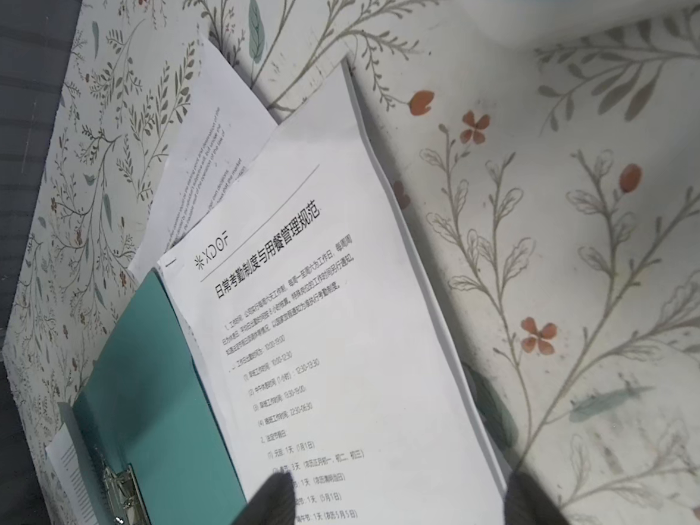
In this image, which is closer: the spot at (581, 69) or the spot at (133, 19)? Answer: That's the spot at (581, 69).
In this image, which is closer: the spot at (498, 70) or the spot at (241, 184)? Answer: That's the spot at (498, 70).
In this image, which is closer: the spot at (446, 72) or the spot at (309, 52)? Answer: That's the spot at (446, 72).
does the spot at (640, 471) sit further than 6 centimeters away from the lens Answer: Yep
